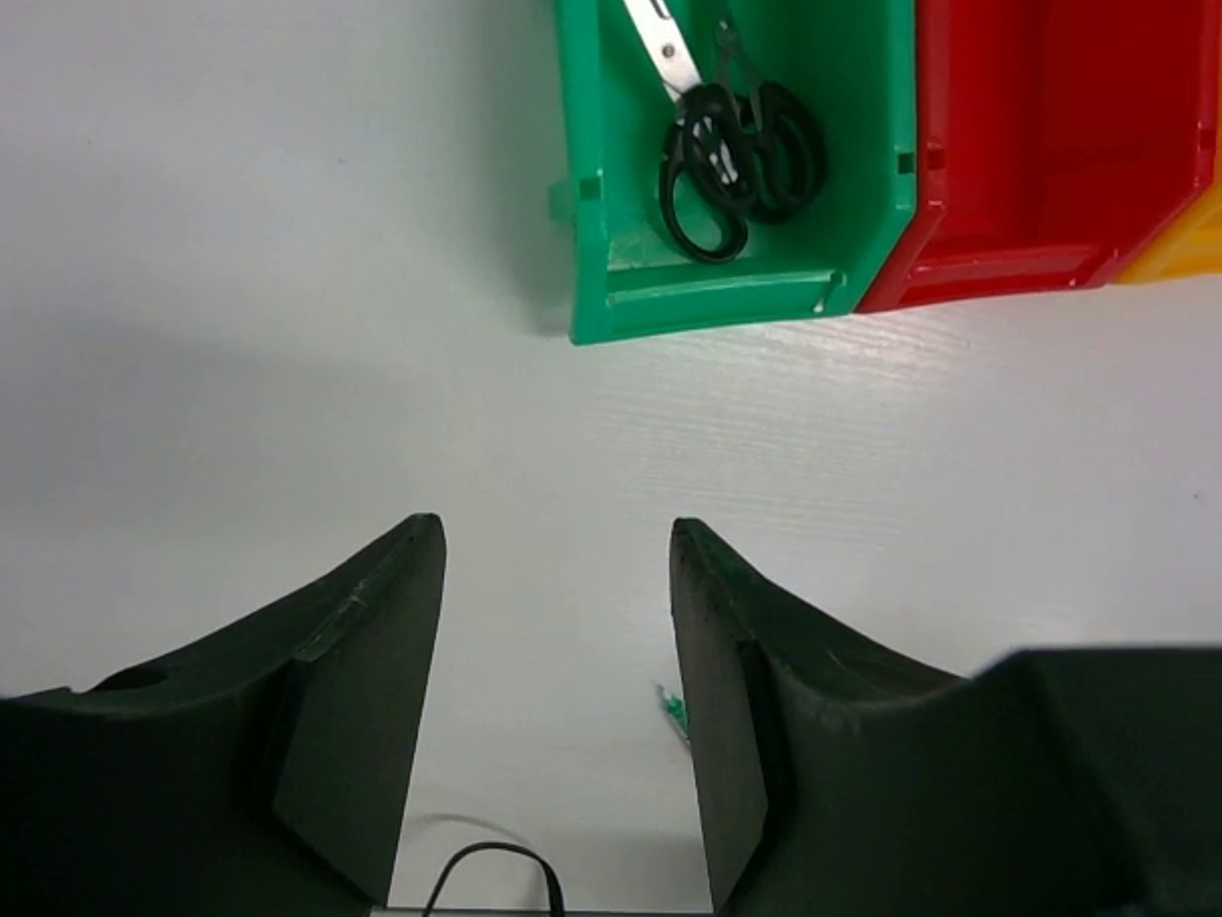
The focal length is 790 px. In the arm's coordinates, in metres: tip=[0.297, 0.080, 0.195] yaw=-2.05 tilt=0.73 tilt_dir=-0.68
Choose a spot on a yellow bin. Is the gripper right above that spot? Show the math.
Yellow bin: at (1188, 248)
Going straight down, the gripper lands at: (494, 403)
Error right in the image: about 0.290 m
Error up in the image: about 0.064 m
Image right, in the arm's axes = (cos(yaw), sin(yaw)) = (cos(-2.05), sin(-2.05)) = (-0.461, -0.887)
Image up, in the arm's axes = (-sin(yaw), cos(yaw)) = (0.887, -0.461)
Move = error right * image right + error up * image up = 0.290 * (-0.461, -0.887) + 0.064 * (0.887, -0.461) = (-0.077, -0.287) m
Target = tip + move = (0.297, 0.080) + (-0.077, -0.287) = (0.220, -0.207) m
Length of the move = sqrt((-0.077)^2 + (-0.287)^2) = 0.297 m
Lined up (within 0.02 m)? 0.297 >= 0.02, so no
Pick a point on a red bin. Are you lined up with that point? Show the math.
Red bin: at (1068, 63)
Going straight down, the gripper lands at: (494, 403)
Error right in the image: about 0.246 m
Error up in the image: about 0.142 m
Image right, in the arm's axes = (cos(yaw), sin(yaw)) = (cos(-2.05), sin(-2.05)) = (-0.461, -0.887)
Image up, in the arm's axes = (-sin(yaw), cos(yaw)) = (0.887, -0.461)
Move = error right * image right + error up * image up = 0.246 * (-0.461, -0.887) + 0.142 * (0.887, -0.461) = (0.013, -0.284) m
Target = tip + move = (0.297, 0.080) + (0.013, -0.284) = (0.310, -0.204) m
Length of the move = sqrt(0.013^2 + (-0.284)^2) = 0.284 m
Lined up (within 0.02 m)? 0.284 >= 0.02, so no
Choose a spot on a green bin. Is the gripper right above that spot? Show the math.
Green bin: at (823, 17)
Going straight down, the gripper lands at: (494, 403)
Error right in the image: about 0.127 m
Error up in the image: about 0.150 m
Image right, in the arm's axes = (cos(yaw), sin(yaw)) = (cos(-2.05), sin(-2.05)) = (-0.461, -0.887)
Image up, in the arm's axes = (-sin(yaw), cos(yaw)) = (0.887, -0.461)
Move = error right * image right + error up * image up = 0.127 * (-0.461, -0.887) + 0.150 * (0.887, -0.461) = (0.075, -0.182) m
Target = tip + move = (0.297, 0.080) + (0.075, -0.182) = (0.372, -0.102) m
Length of the move = sqrt(0.075^2 + (-0.182)^2) = 0.197 m
Lined up (within 0.02 m)? 0.197 >= 0.02, so no
